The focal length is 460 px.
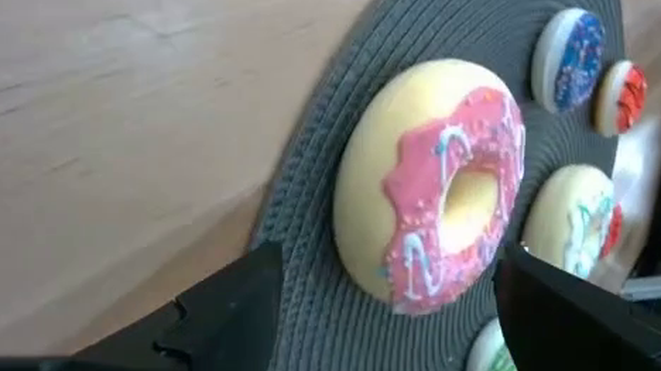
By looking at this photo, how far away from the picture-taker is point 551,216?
249 mm

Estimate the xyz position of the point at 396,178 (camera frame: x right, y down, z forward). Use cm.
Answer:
(1.8, -0.2, 12.7)

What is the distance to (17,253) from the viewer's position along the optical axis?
0.09 m

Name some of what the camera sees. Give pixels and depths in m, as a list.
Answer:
- donut [435, 185]: 0.130 m

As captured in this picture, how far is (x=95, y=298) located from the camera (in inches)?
4.04

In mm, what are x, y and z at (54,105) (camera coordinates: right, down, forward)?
(-51, -15, 88)

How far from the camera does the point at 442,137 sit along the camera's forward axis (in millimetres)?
129

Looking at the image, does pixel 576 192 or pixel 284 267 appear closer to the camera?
pixel 284 267

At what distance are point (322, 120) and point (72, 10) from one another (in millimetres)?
67

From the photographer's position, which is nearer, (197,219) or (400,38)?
(197,219)

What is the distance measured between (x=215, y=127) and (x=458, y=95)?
0.229 ft

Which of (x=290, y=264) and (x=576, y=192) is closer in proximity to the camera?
(x=290, y=264)

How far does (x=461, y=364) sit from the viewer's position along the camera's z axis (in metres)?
0.26

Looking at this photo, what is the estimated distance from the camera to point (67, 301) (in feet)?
0.32

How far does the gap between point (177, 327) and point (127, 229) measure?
0.04m

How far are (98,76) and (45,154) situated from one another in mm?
18

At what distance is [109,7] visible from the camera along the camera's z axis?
9.0 cm

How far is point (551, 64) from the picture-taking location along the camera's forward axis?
208mm
